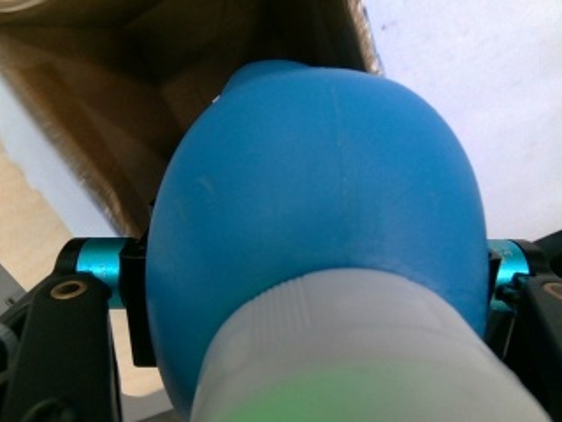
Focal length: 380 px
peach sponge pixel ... No peach sponge visible.
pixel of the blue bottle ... <317, 203>
